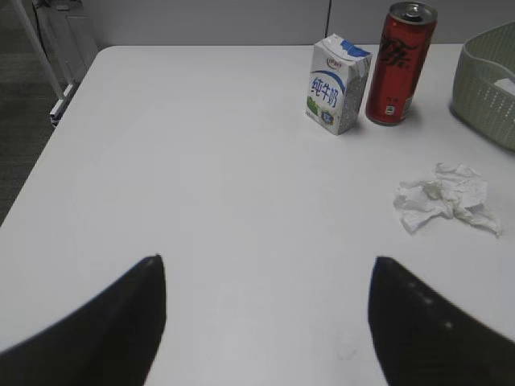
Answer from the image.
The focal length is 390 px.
### How much should the claw move across and up or down to aim at the carton @ x=336, y=84? Use m.
Roughly 0.089 metres right and 0.016 metres up.

### wrist view, fingers at the can @ x=400, y=62, up or down?
Looks like up.

### Forward distance along the tool axis, fingertips to the can @ x=400, y=62? Use m.
Roughly 0.384 metres ahead of the tips.

